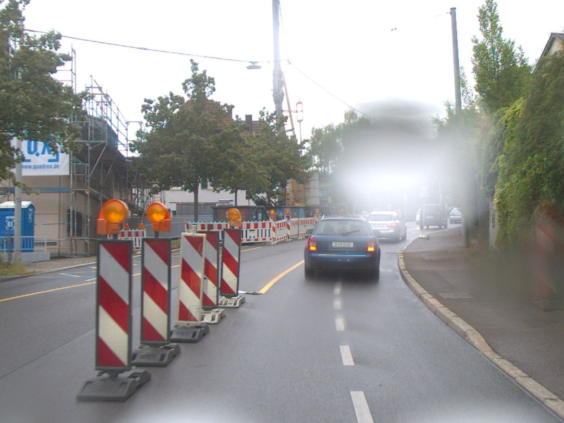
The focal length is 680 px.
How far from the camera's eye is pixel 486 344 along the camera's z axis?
773 cm

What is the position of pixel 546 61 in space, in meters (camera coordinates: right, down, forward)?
(4.34, -2.34, 10.87)

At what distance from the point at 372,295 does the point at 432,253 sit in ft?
36.0

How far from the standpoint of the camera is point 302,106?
51.4 metres

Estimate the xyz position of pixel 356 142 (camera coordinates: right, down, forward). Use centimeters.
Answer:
(827, -729, 7507)

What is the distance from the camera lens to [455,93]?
24.8 meters

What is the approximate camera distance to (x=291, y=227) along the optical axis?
34.5m

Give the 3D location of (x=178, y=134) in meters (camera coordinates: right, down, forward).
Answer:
(-5.15, -3.68, 34.24)

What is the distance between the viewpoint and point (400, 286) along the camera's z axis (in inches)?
560

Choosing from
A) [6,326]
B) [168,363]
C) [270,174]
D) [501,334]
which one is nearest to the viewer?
[168,363]

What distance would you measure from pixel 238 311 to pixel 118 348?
208 inches

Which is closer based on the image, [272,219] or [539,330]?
[539,330]

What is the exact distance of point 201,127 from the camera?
109 ft

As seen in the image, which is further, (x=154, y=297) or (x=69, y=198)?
(x=69, y=198)

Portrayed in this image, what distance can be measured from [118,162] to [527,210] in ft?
93.5

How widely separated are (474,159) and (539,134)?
9.77 meters

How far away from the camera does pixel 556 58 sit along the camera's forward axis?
35.5ft

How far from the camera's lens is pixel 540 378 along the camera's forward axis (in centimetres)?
620

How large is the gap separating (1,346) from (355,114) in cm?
7155

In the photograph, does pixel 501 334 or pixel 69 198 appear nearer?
pixel 501 334

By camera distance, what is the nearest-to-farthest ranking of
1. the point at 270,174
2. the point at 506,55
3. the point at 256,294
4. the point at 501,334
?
the point at 501,334, the point at 256,294, the point at 506,55, the point at 270,174

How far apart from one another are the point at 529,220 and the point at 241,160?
24508mm

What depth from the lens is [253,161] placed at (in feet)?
134
